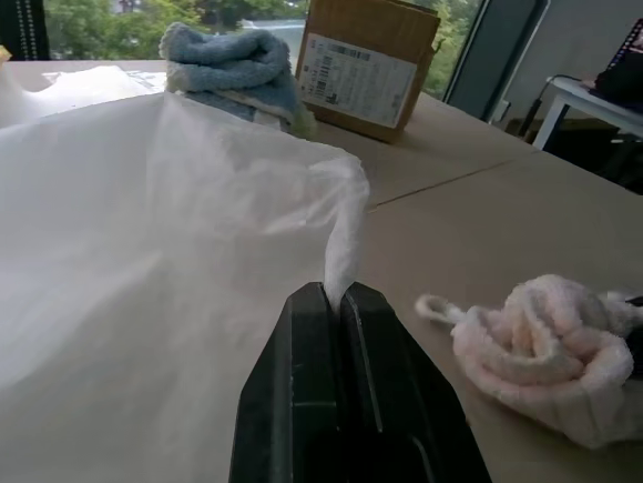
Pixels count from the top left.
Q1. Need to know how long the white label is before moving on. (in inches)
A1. Approximately 4.5 in.

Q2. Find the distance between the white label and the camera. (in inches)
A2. Approximately 17.9 in.

